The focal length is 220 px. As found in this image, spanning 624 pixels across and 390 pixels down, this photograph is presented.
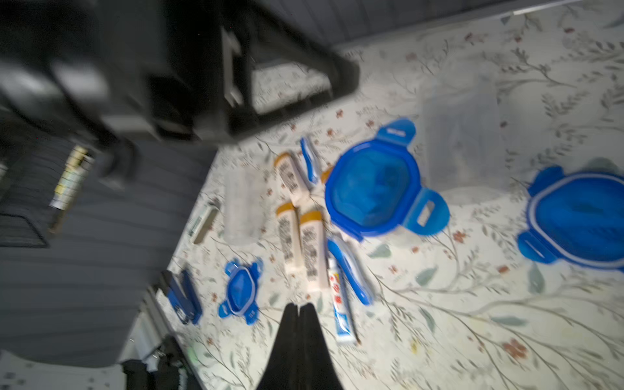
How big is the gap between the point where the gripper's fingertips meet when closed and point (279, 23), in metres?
0.125

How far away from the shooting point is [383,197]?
0.189m

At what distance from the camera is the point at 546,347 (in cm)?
20.4

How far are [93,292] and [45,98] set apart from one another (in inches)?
28.50

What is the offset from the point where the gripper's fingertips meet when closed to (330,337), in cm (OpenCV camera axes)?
(4.0, 14.8, 22.4)

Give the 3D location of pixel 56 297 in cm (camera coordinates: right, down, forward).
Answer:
(-58.8, 23.7, 52.0)

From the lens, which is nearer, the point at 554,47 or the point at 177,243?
the point at 554,47

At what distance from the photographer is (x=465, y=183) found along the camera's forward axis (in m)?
0.280

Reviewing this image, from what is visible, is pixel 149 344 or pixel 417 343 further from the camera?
pixel 149 344

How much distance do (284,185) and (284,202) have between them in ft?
0.120

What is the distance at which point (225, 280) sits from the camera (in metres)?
0.483

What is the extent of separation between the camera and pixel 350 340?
0.302 metres

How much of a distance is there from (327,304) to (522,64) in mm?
405

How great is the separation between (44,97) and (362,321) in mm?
348

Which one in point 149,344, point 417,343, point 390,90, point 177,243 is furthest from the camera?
point 177,243

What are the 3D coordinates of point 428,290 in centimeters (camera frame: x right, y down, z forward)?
(15.5, 11.4, 26.9)

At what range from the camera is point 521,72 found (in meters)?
0.282

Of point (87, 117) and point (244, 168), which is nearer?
point (87, 117)

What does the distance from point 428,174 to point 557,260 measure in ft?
0.481

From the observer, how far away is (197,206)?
0.650 m

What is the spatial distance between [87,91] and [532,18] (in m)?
0.480

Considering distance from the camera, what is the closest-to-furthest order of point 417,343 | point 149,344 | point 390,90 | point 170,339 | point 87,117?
point 87,117 → point 417,343 → point 390,90 → point 170,339 → point 149,344

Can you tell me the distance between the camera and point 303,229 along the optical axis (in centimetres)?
37.8

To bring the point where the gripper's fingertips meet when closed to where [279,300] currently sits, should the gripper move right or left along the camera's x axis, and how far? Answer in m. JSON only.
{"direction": "left", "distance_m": 0.040}

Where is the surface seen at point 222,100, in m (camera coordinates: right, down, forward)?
(-0.033, -0.035, 0.091)

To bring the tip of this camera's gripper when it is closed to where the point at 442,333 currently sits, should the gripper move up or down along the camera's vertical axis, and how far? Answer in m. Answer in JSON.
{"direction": "down", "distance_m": 0.100}

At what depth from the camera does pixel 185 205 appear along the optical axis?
699mm
